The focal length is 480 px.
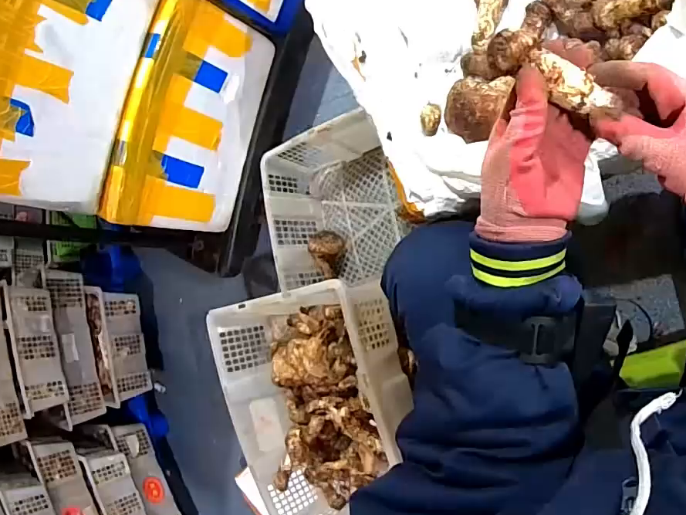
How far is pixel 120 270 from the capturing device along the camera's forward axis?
4.850ft

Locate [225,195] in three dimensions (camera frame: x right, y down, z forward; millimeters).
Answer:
(-258, -121, 995)

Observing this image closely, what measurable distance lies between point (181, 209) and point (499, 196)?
0.740m

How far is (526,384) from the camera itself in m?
0.306

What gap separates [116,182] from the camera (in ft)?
2.562

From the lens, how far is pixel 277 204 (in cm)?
103.6

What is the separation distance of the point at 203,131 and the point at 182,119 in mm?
61

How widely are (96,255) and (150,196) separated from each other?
814mm

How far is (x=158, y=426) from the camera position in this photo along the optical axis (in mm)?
1437

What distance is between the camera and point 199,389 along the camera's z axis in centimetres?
141.2

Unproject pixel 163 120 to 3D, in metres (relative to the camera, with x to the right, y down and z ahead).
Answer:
(-0.352, -0.231, 0.821)

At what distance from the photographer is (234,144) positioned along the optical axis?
979mm

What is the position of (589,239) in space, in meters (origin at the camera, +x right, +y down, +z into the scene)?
(0.449, -0.028, 0.786)

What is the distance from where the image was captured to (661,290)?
719 mm

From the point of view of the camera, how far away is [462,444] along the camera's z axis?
310 mm

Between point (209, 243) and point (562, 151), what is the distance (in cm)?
85.6
